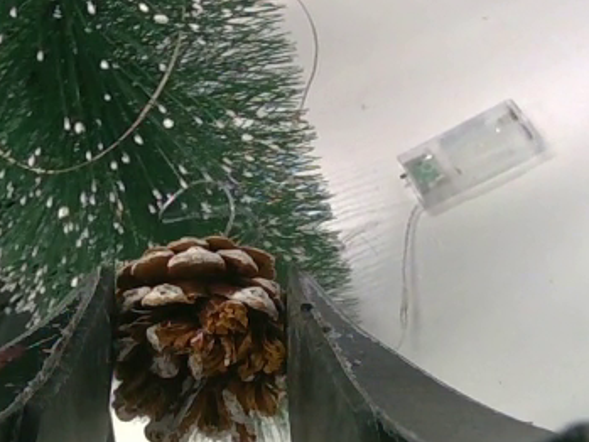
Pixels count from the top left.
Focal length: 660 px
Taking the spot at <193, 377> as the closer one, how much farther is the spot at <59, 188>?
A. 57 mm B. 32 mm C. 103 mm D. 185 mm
B. 32 mm
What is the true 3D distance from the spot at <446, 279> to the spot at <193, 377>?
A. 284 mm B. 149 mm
A. 284 mm
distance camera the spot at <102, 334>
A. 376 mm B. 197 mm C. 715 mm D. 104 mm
D. 104 mm
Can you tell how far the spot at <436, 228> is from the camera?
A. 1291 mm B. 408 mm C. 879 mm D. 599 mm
B. 408 mm
